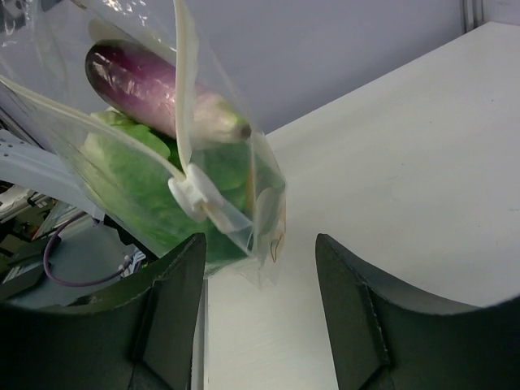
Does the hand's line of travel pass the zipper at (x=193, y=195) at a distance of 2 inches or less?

yes

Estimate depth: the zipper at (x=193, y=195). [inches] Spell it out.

six inches

